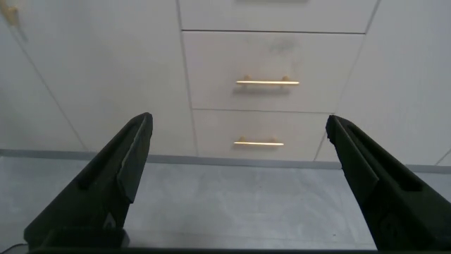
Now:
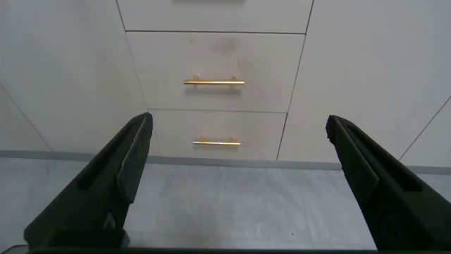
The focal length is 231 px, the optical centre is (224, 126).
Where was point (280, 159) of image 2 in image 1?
[318, 159]
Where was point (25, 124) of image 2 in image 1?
[63, 125]
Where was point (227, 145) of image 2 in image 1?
[267, 146]
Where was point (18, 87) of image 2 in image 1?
[63, 87]
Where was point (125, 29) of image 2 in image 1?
[181, 29]
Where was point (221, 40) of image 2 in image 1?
[280, 40]
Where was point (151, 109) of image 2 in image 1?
[195, 109]
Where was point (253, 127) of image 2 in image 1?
[296, 127]
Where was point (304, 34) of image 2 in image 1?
[364, 33]
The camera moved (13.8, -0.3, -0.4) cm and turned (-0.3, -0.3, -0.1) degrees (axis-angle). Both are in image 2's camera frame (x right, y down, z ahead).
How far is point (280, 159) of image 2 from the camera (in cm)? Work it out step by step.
Same point in image 1: (318, 159)
Lens distortion: small
Without the rotation = (318, 159) rotated by (0.3, 0.3, 0.1) degrees = (319, 158)
Parallax in x = 319 - 280 = 39 px
Pixels from centre = 319 - 224 = 95 px
Depth = (focal length × move right - pixels from centre × move ahead) / parallax = (231 × 13.8 - 95 × (-0.4)) / 39 = (3187.8 - (-38)) / 39 = 3225.8 / 39 = 82.7 cm
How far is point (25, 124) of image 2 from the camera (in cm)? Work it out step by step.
Same point in image 1: (63, 125)
Lens distortion: small
Without the rotation = (63, 125) rotated by (0.3, 0.3, 0.1) degrees = (65, 124)
Parallax in x = 65 - 25 = 40 px
Pixels from centre = 65 - 224 = -159 px
Depth = (focal length × move right - pixels from centre × move ahead) / parallax = (231 × 13.8 - (-159) × (-0.4)) / 40 = (3187.8 - 63.6) / 40 = 3124.2 / 40 = 78.1 cm
